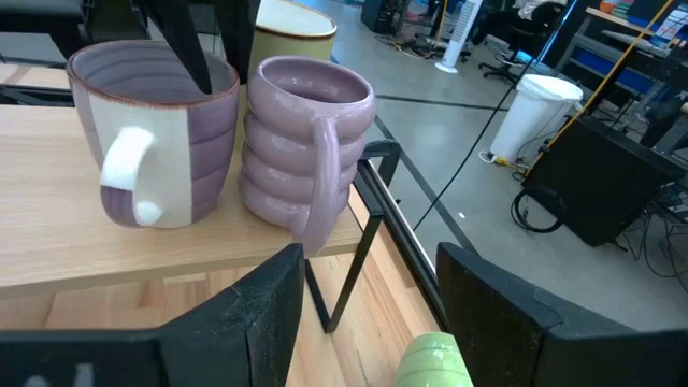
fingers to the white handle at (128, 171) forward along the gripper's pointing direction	6.5 centimetres.
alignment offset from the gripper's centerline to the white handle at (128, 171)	11.4 centimetres left, 0.7 centimetres up.
